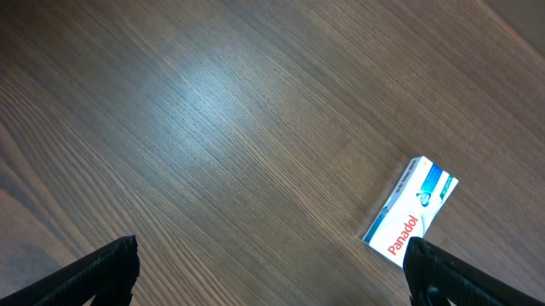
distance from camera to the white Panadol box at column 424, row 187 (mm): 309
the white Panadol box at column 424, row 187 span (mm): 118
